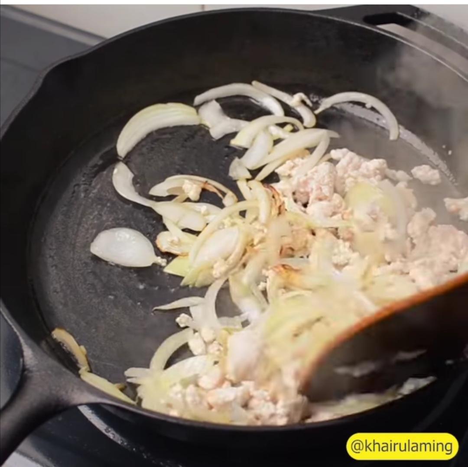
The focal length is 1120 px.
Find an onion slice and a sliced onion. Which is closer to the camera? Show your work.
Onion slice: pixel (241, 91), depth ≈ 68.4 cm
Sliced onion: pixel (160, 206), depth ≈ 62.2 cm
Depths: 62.2 < 68.4
Closer to the camera: sliced onion
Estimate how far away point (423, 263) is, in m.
0.580
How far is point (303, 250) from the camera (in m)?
0.595
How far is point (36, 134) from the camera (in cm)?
63.9
